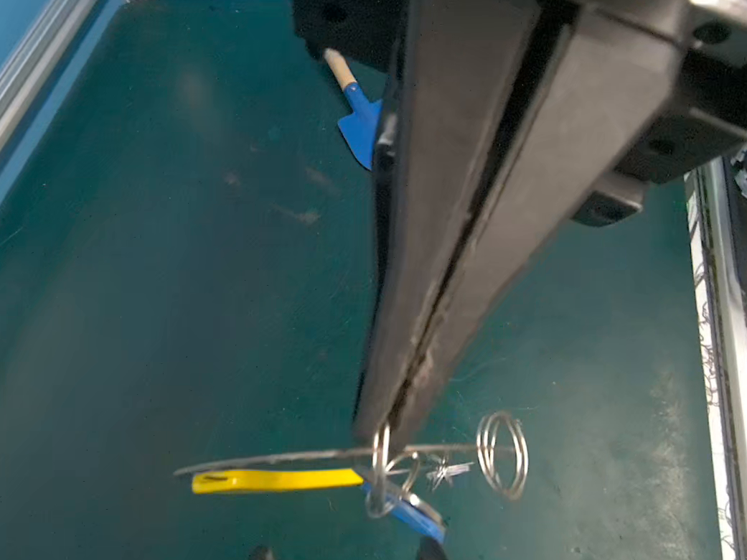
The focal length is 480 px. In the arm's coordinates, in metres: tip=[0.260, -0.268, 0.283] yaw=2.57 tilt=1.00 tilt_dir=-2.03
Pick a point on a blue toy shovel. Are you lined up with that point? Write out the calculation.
Blue toy shovel: at (358, 126)
Spot straight below the gripper: (415, 559)
Offset right in the image ≈ -0.030 m
Offset up in the image ≈ 0.364 m
Image right, in the arm's axes = (cos(yaw), sin(yaw)) = (cos(2.57), sin(2.57)) = (-0.841, 0.541)
Image up, in the arm's axes = (-sin(yaw), cos(yaw)) = (-0.541, -0.841)
Move = offset right × image right + offset up × image up = -0.030 × (-0.841, 0.541) + 0.364 × (-0.541, -0.841) = (-0.172, -0.322) m
Target = tip + move = (0.260, -0.268) + (-0.172, -0.322) = (0.088, -0.590) m
Length of the move = √((-0.172)² + (-0.322)²) = 0.365 m
Lined up (within 0.02 m)? 0.365 ≥ 0.02, so no
